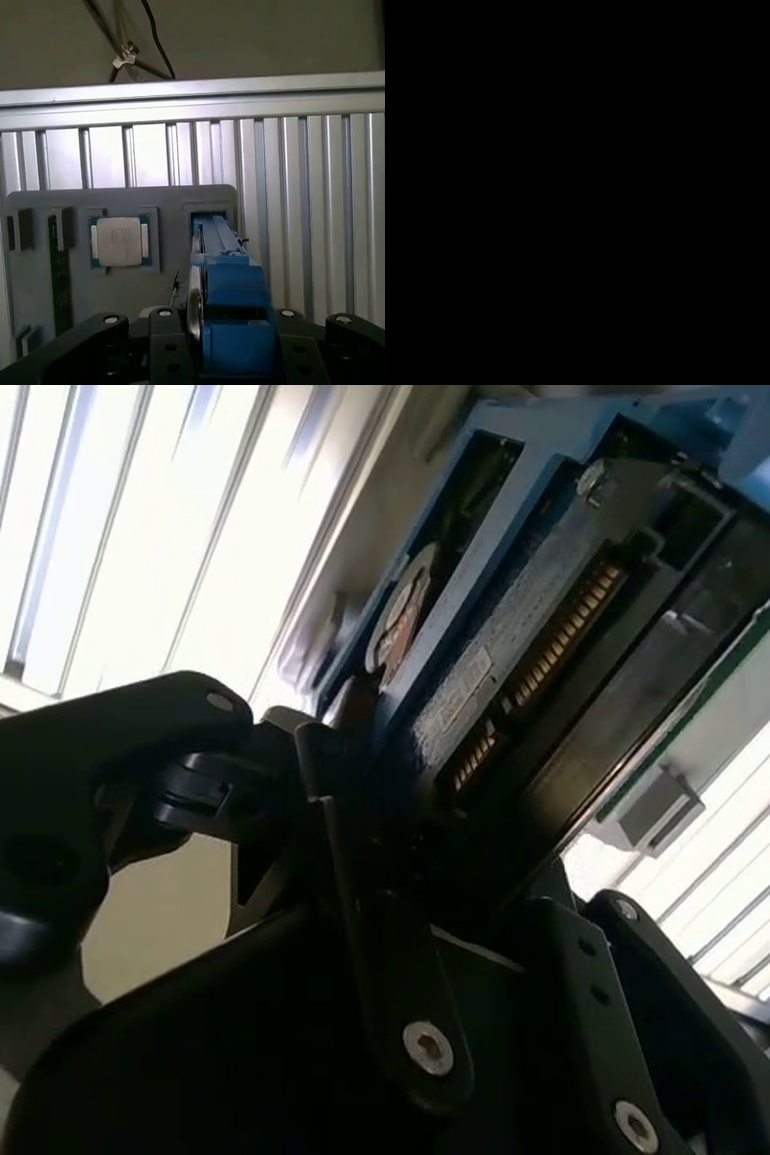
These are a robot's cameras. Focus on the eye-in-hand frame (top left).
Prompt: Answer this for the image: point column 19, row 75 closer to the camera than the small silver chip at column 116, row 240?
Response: no

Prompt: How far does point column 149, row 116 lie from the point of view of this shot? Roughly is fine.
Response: approx. 28 cm

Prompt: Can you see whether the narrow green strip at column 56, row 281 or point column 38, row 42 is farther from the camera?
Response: point column 38, row 42

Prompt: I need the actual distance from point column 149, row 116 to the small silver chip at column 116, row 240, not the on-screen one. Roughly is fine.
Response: approx. 11 cm

